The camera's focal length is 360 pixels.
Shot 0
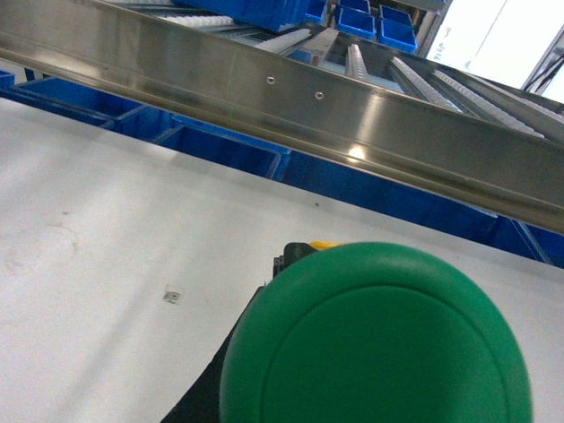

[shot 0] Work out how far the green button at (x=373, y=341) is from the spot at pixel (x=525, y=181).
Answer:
46.1 centimetres.
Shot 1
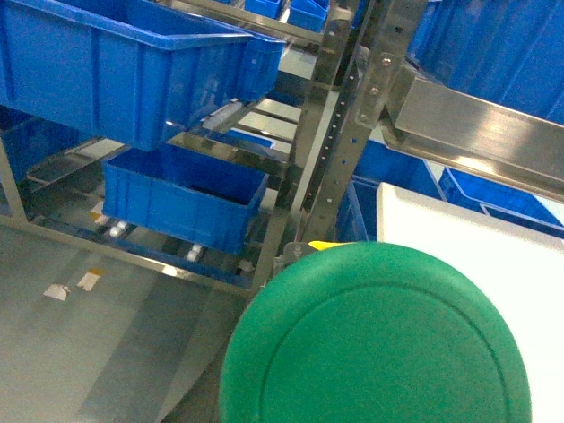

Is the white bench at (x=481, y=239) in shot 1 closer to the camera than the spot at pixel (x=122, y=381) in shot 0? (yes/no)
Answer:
No.
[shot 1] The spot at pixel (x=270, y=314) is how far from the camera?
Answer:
7.8 centimetres.
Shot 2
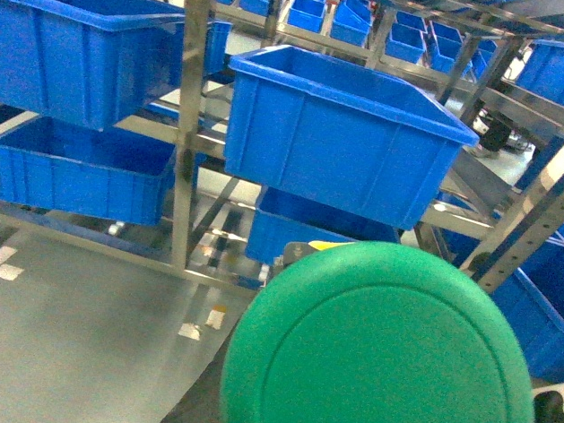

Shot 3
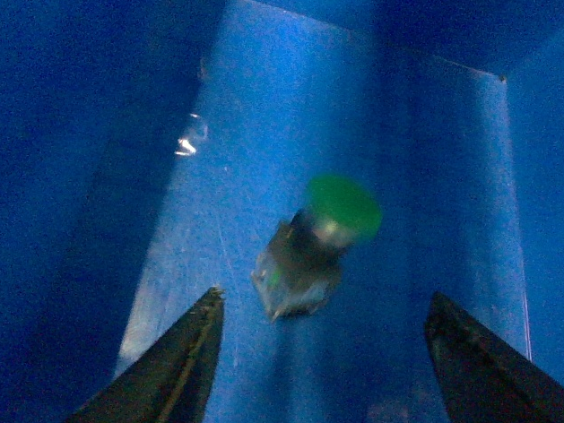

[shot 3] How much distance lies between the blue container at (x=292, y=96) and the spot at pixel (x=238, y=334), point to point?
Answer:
18.1 centimetres.
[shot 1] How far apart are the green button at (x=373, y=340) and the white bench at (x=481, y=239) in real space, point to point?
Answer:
57.1 centimetres.
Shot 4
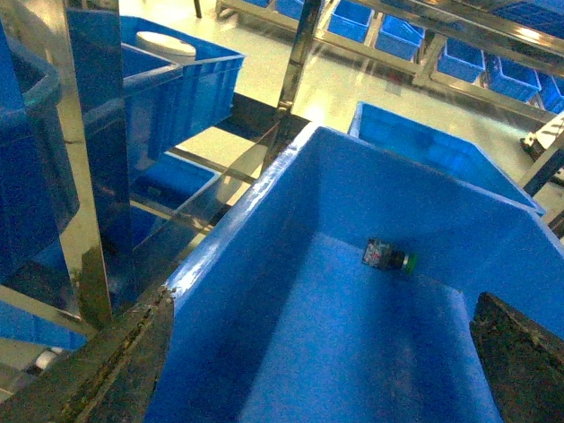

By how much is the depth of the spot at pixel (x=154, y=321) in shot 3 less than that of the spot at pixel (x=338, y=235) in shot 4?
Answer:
39.0 centimetres.
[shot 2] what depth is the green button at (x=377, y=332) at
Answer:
7.5 centimetres.
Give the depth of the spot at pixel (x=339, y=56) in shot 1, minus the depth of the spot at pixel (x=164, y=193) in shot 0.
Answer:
16.4 centimetres.
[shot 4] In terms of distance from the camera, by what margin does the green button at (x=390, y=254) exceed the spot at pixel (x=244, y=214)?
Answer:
27.6 centimetres.
